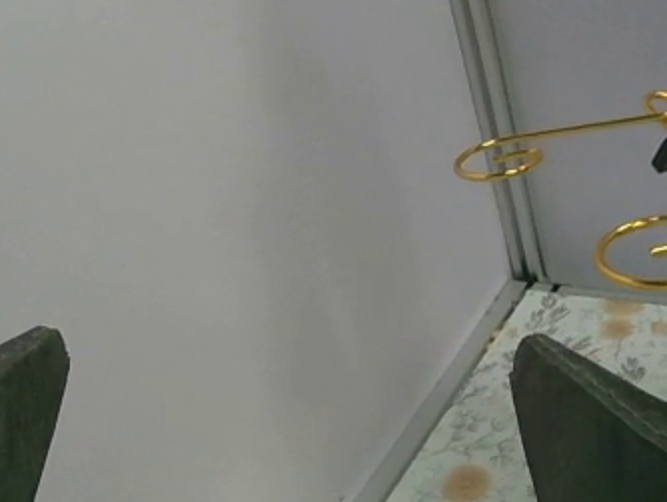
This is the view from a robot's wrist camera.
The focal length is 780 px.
Quick check: how far is the spot at pixel (412, 185) from the spot at pixel (470, 479)? (in inches) Answer in a sentence. The 3D distance between the spot at pixel (412, 185) and the spot at pixel (470, 479) comes to 10.2 inches.
Quick check: how far is the spot at pixel (224, 157) from the spot at pixel (108, 311)? (in inches) Answer in a sentence. The 3D distance between the spot at pixel (224, 157) and the spot at pixel (108, 311) comes to 5.3 inches.
Quick check: how far is the spot at pixel (166, 289) from the spot at pixel (34, 385)? (in inches) Answer in a sentence. The 3D distance between the spot at pixel (166, 289) and the spot at pixel (34, 385) comes to 14.2 inches.
How much distance separates the camera from the spot at pixel (34, 385)? (in inches) Answer in a sentence. The estimated depth of the spot at pixel (34, 385) from the camera is 5.1 inches.
Camera-to-spot at pixel (470, 479) range? (in inches) Answer in a sentence. The estimated depth of the spot at pixel (470, 479) from the camera is 25.1 inches.
Determine whether the spot at pixel (572, 251) is positioned farther from the camera than the spot at pixel (412, 185). Yes
How big is the depth gap between the spot at pixel (224, 157) and the spot at pixel (108, 311)? (in inches) Answer in a sentence. The additional distance from the camera to the spot at pixel (224, 157), beyond the spot at pixel (108, 311), is 2.7 inches.
i need the depth for the spot at pixel (166, 289)
(in inches) Answer in a sentence. Judging by eye, the spot at pixel (166, 289) is 19.2 inches from the camera.
